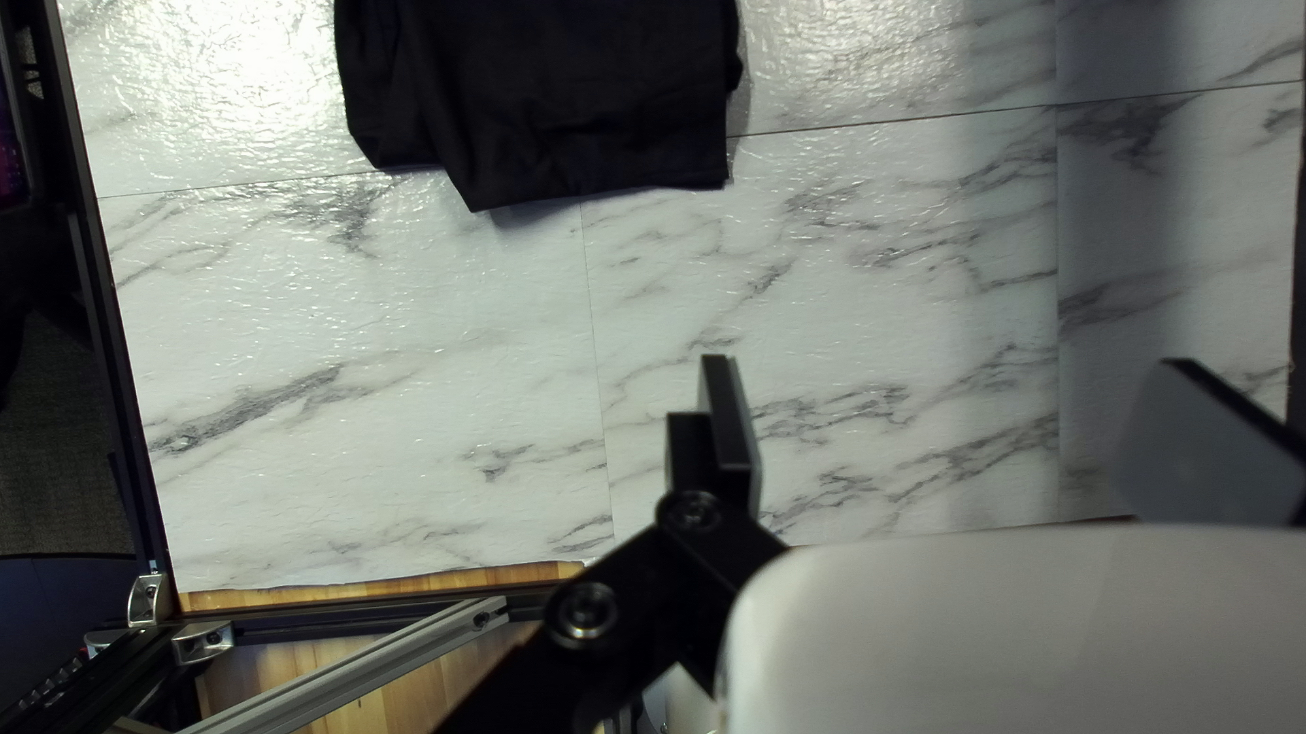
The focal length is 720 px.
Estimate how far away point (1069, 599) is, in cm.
7.1
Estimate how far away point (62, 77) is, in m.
0.445
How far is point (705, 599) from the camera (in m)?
0.101
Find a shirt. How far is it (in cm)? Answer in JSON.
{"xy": [572, 94], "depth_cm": 43.6}
